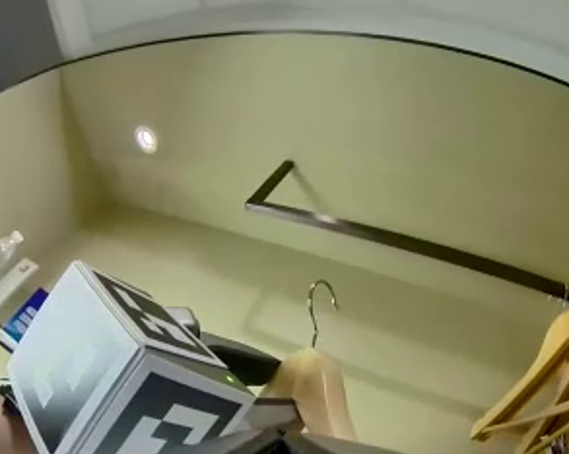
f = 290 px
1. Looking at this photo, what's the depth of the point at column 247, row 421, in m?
~0.165 metres
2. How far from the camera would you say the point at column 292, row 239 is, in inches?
~34.2 inches
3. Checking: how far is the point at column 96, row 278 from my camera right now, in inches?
~4.5 inches
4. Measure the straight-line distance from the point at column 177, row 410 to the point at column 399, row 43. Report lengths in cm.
~61.0 centimetres
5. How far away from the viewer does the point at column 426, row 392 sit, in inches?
~20.6 inches
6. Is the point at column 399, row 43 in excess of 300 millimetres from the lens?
yes
